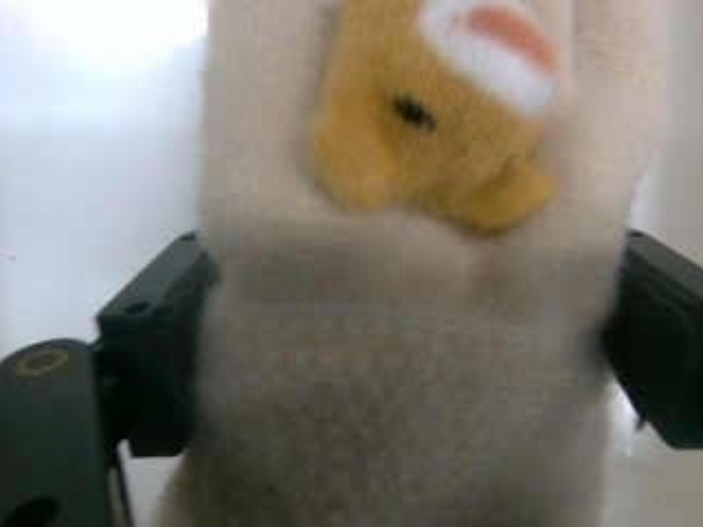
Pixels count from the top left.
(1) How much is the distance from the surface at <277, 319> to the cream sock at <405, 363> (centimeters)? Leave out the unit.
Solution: 2.0
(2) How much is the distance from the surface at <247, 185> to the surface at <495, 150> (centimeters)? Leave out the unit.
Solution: 3.7
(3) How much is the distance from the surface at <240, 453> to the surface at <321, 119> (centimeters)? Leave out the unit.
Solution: 5.3
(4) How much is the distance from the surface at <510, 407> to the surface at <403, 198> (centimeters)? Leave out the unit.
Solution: 3.7
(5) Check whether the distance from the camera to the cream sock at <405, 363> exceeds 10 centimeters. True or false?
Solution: False
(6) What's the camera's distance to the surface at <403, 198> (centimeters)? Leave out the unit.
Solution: 7.3
